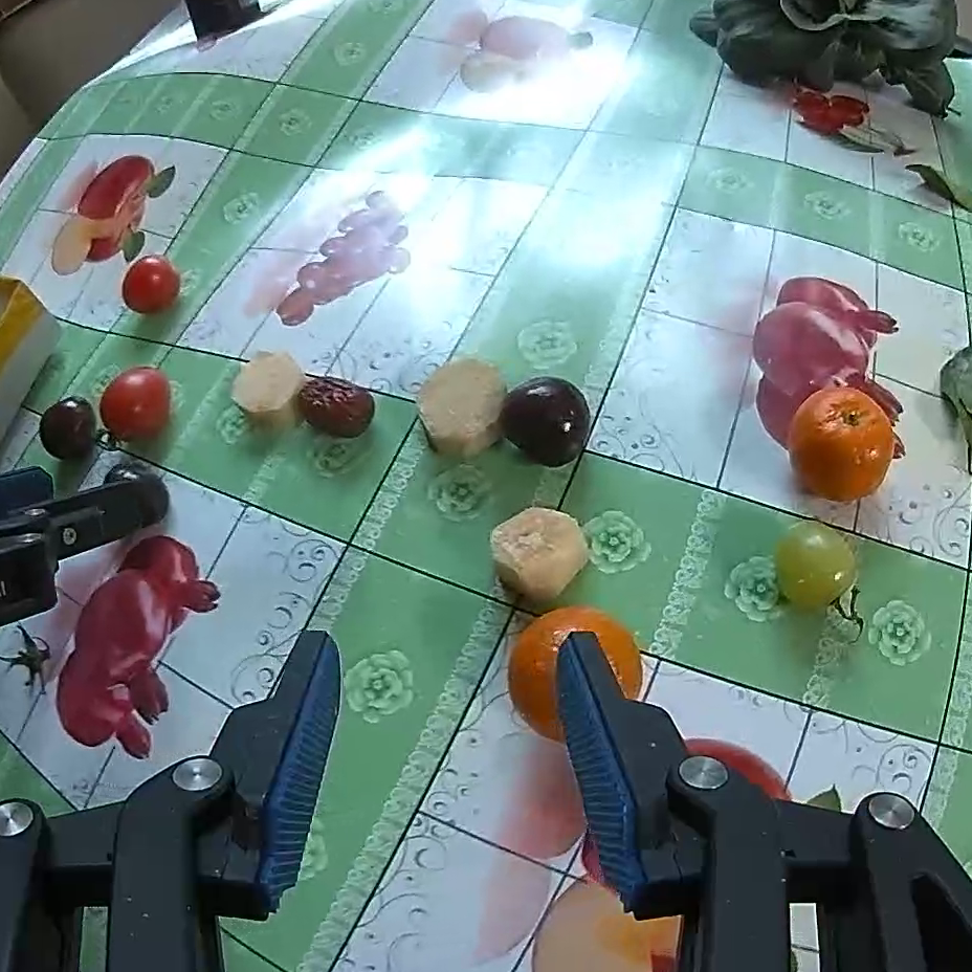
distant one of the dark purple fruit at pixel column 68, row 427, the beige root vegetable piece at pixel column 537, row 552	the dark purple fruit
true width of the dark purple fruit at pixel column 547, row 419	28 mm
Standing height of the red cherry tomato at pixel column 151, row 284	24 mm
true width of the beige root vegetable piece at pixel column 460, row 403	28 mm
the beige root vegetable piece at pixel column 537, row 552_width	26 mm
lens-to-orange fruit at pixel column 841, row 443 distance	164 mm
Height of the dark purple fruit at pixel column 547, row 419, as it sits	24 mm
